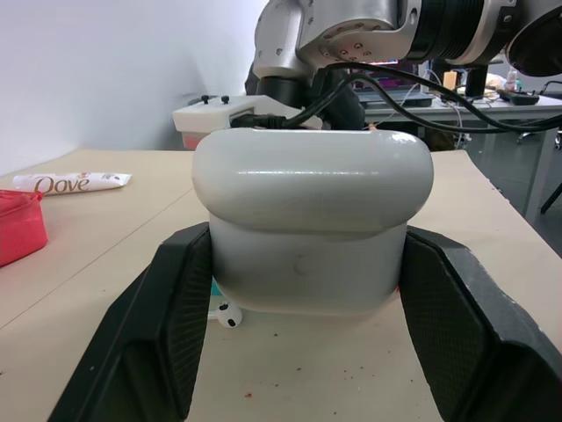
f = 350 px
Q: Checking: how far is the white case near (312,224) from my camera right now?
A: Roughly 78 mm.
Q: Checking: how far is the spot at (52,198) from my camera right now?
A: Roughly 599 mm.
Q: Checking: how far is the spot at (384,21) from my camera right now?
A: Roughly 234 mm.
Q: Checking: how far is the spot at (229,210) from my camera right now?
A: Roughly 79 mm.
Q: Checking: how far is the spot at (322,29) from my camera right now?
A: Roughly 248 mm.
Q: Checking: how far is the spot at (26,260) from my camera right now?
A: Roughly 424 mm.
